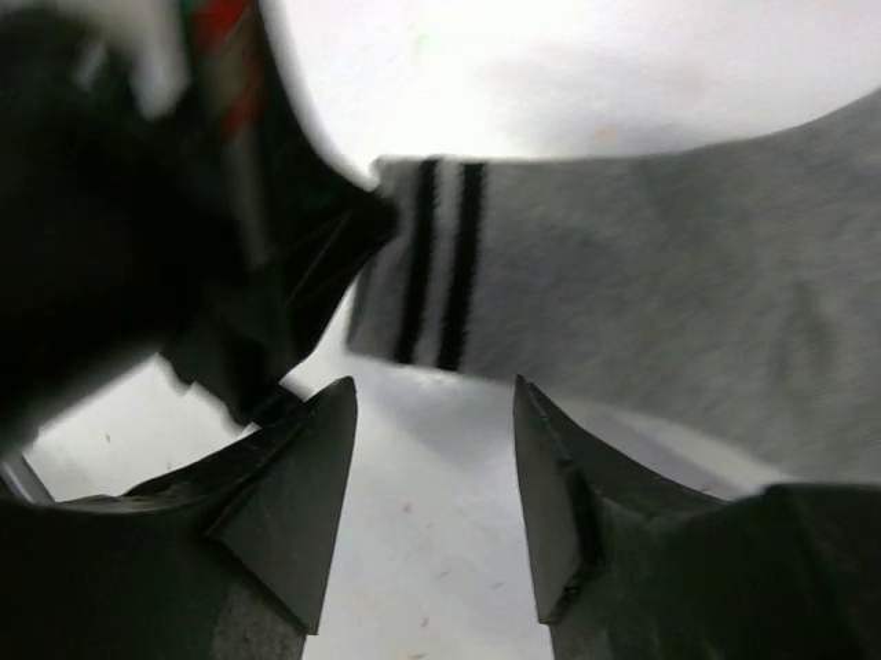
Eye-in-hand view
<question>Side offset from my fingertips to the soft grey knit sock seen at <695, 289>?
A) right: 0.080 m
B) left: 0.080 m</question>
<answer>A) right: 0.080 m</answer>
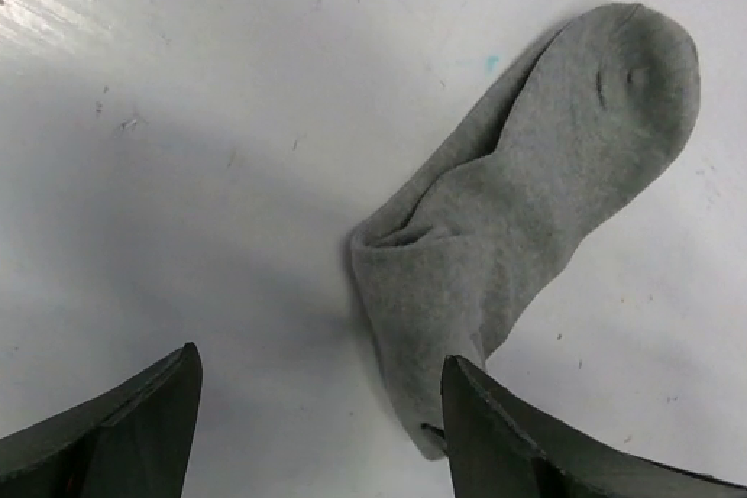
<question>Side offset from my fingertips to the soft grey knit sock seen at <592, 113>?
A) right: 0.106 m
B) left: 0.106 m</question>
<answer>A) right: 0.106 m</answer>
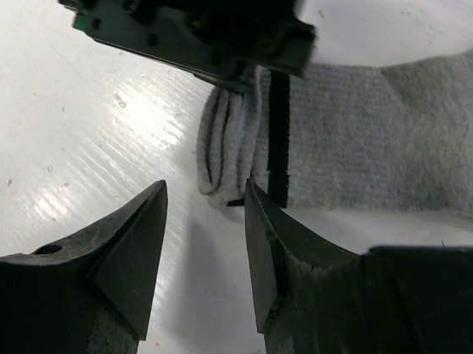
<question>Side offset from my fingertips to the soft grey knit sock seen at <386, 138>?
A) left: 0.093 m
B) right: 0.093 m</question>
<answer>B) right: 0.093 m</answer>
